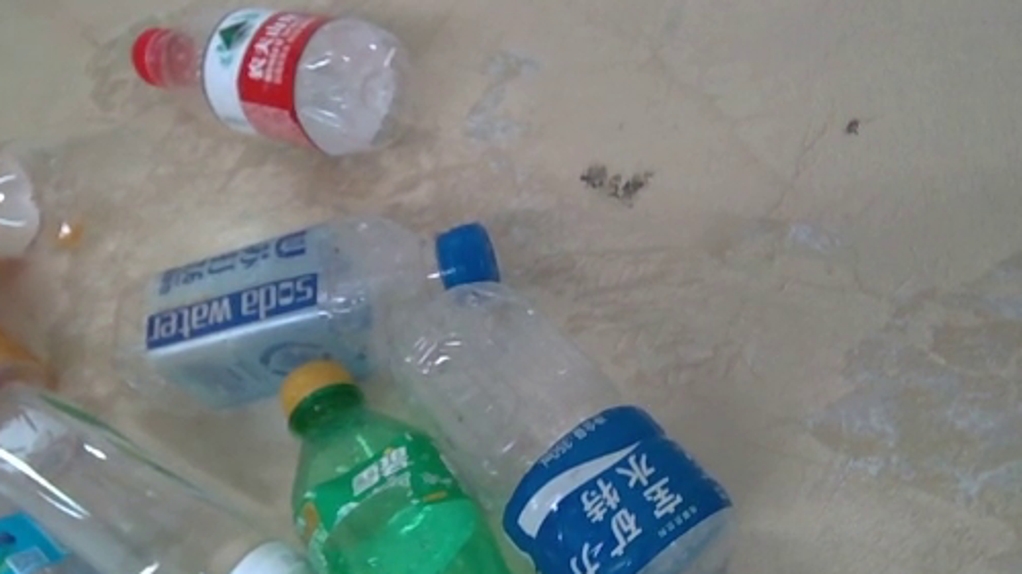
- What would you say the width of the blue label located at 616,491 is?
- Approximately 2.3 inches.
